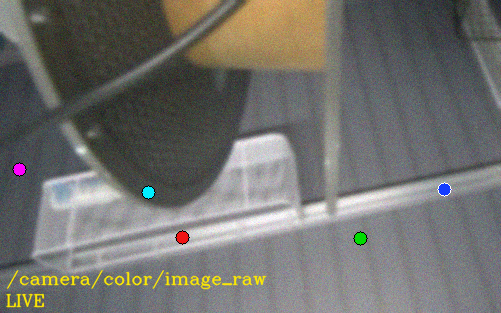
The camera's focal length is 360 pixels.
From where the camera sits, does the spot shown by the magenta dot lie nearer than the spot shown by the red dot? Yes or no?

No.

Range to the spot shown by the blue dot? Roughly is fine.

58 centimeters.

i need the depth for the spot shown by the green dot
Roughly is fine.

62 centimeters.

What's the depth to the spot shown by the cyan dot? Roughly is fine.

13 centimeters.

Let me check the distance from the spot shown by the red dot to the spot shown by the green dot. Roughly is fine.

30 centimeters.

